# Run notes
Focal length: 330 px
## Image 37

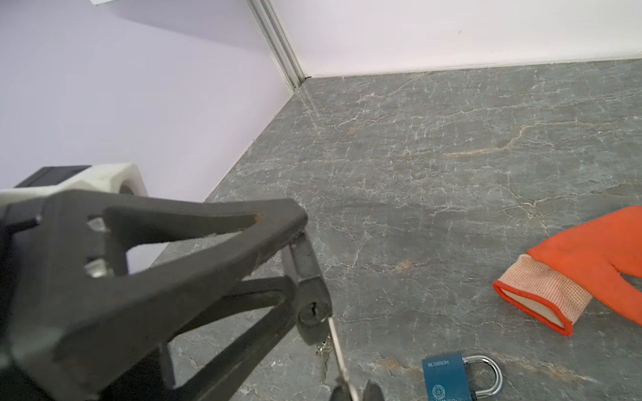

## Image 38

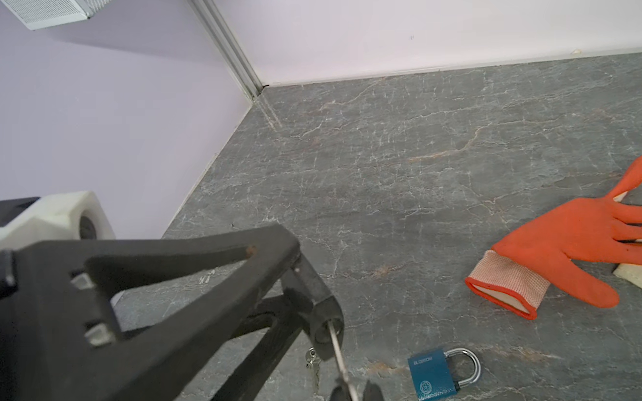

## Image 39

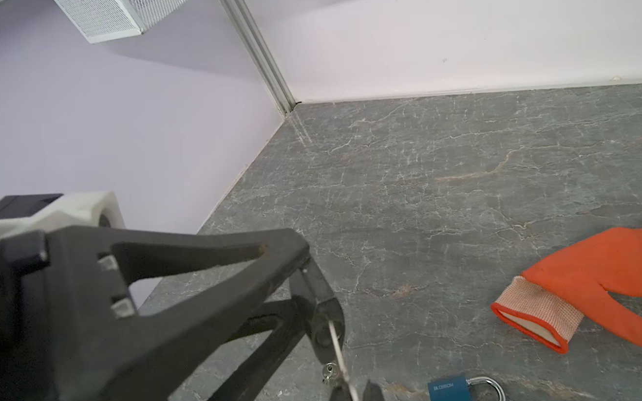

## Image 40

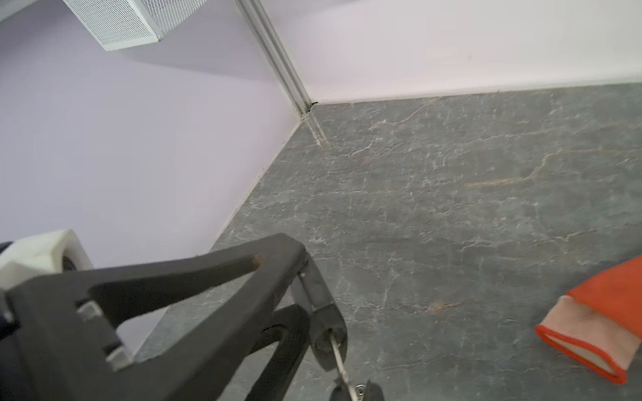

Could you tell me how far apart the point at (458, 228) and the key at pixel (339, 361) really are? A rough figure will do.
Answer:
327 mm
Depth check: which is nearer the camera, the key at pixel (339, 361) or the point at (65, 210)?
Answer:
the key at pixel (339, 361)
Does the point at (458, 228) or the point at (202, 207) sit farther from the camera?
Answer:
the point at (202, 207)
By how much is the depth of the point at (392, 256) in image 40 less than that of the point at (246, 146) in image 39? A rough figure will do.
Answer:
341 mm
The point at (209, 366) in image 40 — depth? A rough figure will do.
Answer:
78 mm
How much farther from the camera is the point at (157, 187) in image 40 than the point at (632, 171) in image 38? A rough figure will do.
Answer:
283 mm
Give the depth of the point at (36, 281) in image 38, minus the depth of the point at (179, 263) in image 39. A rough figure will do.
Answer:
-30 mm
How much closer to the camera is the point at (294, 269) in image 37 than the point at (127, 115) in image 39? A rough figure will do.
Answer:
471 mm
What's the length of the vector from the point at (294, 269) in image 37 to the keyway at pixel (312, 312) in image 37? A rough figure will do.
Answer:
16 mm
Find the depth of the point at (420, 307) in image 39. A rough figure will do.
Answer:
346 mm
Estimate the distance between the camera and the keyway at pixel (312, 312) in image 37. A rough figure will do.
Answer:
113 mm
